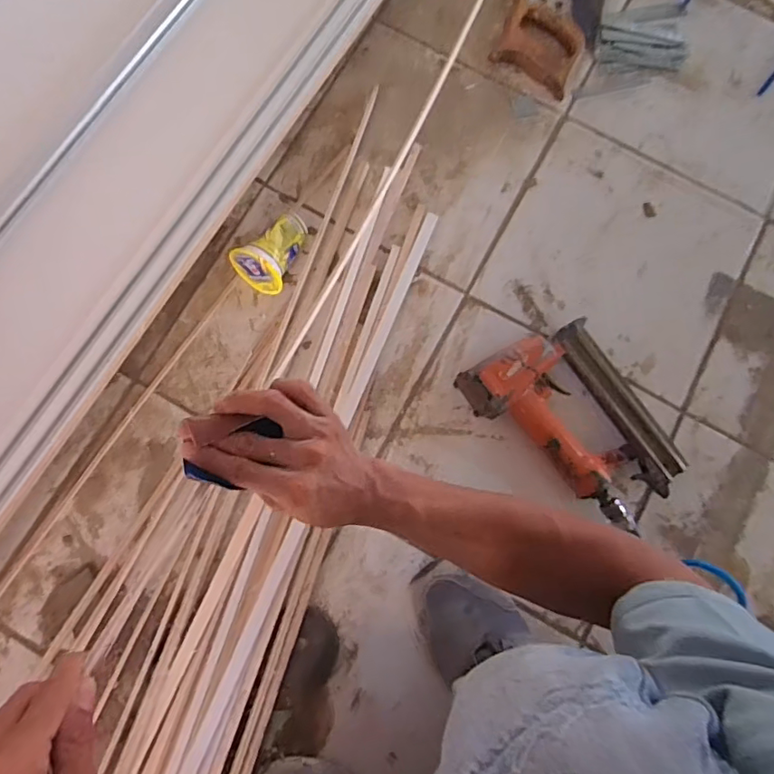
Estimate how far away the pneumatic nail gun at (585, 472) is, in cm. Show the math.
Edges: (501, 350), (637, 534)
Actual size ~ 26.7 cm
Size in the image = sqrt((637 - 501)**2 + (534 - 350)**2) = 229 px
Focal length ~ 530 px
Depth = focal length * actual size / size in the image = 530 * 26.7 / 229 = 61.8 cm
